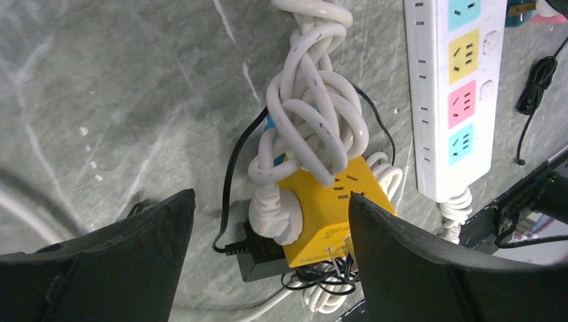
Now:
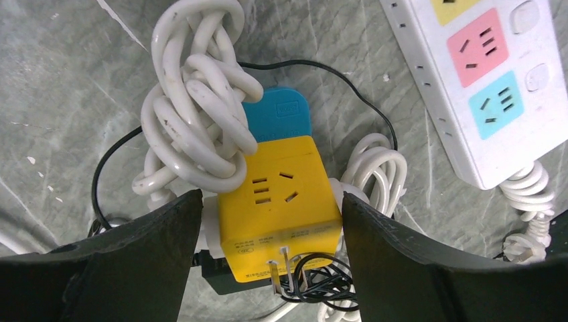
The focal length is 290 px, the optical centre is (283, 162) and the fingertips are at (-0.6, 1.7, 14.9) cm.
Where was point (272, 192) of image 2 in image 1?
[346, 190]
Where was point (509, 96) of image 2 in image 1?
[467, 139]
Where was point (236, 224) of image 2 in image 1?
[329, 214]
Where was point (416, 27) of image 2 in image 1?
[435, 81]
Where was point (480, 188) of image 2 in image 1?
[437, 201]
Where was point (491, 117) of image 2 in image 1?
[456, 152]
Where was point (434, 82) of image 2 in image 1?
[432, 121]
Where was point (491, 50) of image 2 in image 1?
[467, 107]
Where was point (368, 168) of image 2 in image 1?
[384, 178]
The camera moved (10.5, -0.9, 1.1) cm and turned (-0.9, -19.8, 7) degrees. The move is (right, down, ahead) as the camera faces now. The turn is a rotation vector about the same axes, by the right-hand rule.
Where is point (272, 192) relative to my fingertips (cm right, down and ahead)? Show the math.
In image 1: (346, 190)
Lens distortion: small
Without the rotation = (346, 190) rotated by (0.9, 19.8, -7) degrees = (468, 173)
Shift in x = 468 − 272 = 196 px
Pixels from centre = 468 − 283 = 185 px
Depth = (focal length × move right − pixels from centre × move ahead) ÷ shift = (290 × 10.5 − 185 × 1.1) ÷ 196 = (3045 − 203.5) ÷ 196 = 2841.5 ÷ 196 = 14.5 cm
Right of the camera = (x − centre x) × depth ÷ focal length = (272 − 283) × 14.5 ÷ 290 = -0.6 cm
Down from the camera = (y − centre y) × depth ÷ focal length = (192 − 162) × 14.5 ÷ 290 = 1.5 cm
From the fingertips = (right, down, depth) − fingertips = (-0.6, 1.5, 14.5) − (-0.6, 1.7, 14.9) = (0.0, -0.2, -0.4) cm
Between the fingers? yes
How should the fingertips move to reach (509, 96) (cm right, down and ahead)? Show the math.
In image 1: (467, 139)
Lens distortion: small
Without the rotation = (467, 139) rotated by (0.9, 19.8, -7) degrees = (650, 87)
Shift in x = 650 − 509 = 141 px
Pixels from centre = 650 − 283 = 367 px
Depth = (focal length × move right − pixels from centre × move ahead) ÷ shift = (290 × 10.5 − 367 × 1.1) ÷ 141 = (3045 − 403.7) ÷ 141 = 2641.3 ÷ 141 = 18.7 cm
Right of the camera ≈ 14.8 cm
Down from the camera ≈ -4.3 cm
From the fingertips = (right, down, depth) − fingertips = (14.8, -4.3, 18.7) − (-0.6, 1.7, 14.9) = (15.4, -6.0, 3.8) cm
Between the fingers? no
